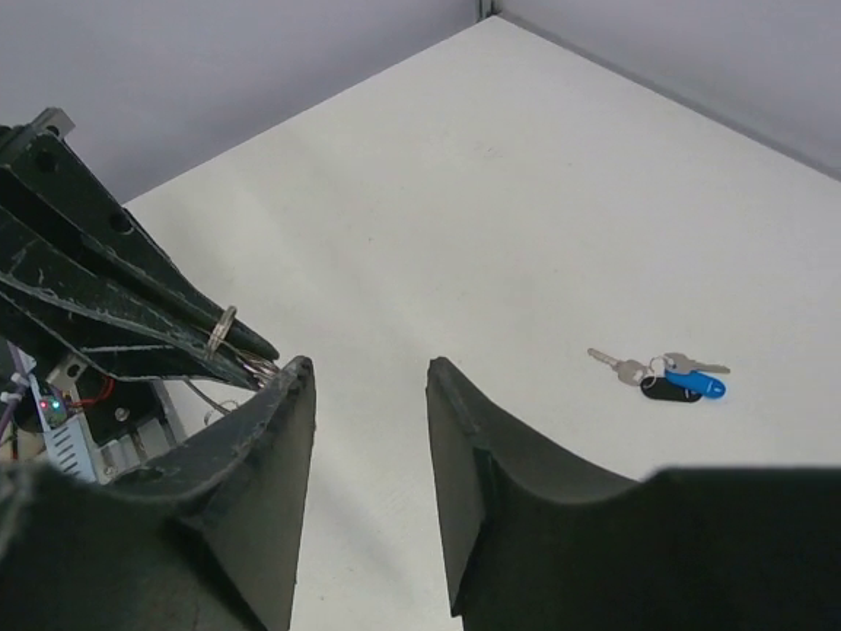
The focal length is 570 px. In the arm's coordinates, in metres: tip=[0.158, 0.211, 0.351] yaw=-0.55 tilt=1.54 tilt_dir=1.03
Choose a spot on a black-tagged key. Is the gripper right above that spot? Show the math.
Black-tagged key: pixel (658, 388)
Where the gripper would land: (456, 605)
Gap right in the picture ≈ 0.187 m
Gap up in the picture ≈ 0.164 m
Picture right, in the arm's axes = (cos(yaw), sin(yaw)) = (cos(-0.55), sin(-0.55)) = (0.853, -0.523)
Picture up, in the arm's axes = (-sin(yaw), cos(yaw)) = (0.523, 0.853)
Move = gap right · picture right + gap up · picture up = 0.187 · (0.853, -0.523) + 0.164 · (0.523, 0.853) = (0.245, 0.042) m
Target = tip + move = (0.158, 0.211) + (0.245, 0.042) = (0.403, 0.253) m
Length of the move = √(0.245² + 0.042²) = 0.249 m
Lined up (within 0.02 m)? 0.249 ≥ 0.02, so no
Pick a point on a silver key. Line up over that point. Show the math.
Silver key: pixel (631, 370)
Where the gripper would land: (456, 605)
Gap right in the picture ≈ 0.170 m
Gap up in the picture ≈ 0.183 m
Picture right, in the arm's axes = (cos(yaw), sin(yaw)) = (cos(-0.55), sin(-0.55)) = (0.853, -0.523)
Picture up, in the arm's axes = (-sin(yaw), cos(yaw)) = (0.523, 0.853)
Move = gap right · picture right + gap up · picture up = 0.170 · (0.853, -0.523) + 0.183 · (0.523, 0.853) = (0.241, 0.067) m
Target = tip + move = (0.158, 0.211) + (0.241, 0.067) = (0.399, 0.278) m
Length of the move = √(0.241² + 0.067²) = 0.250 m
Lined up already (within 0.02 m)? 0.250 ≥ 0.02, so no
